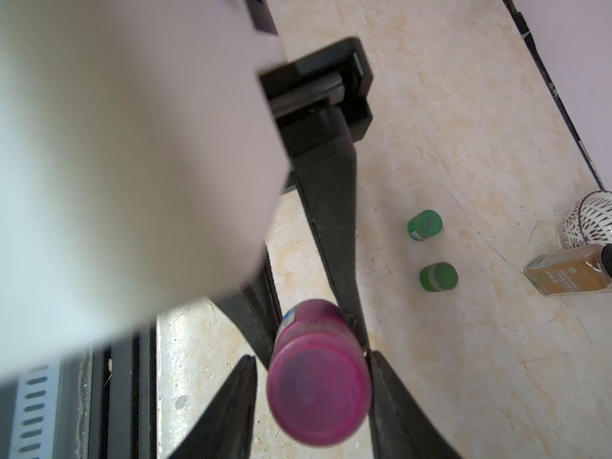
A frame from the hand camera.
Can you see whether the patterned bowl at <605, 215> or the ground cinnamon jar at <570, 274> is farther from the camera? The patterned bowl.
What's the depth of pixel <529, 405> in this frame? Round it. About 0.32 m.
Estimate the distance from the camera to pixel <531, 242>. Round it. About 0.39 m.
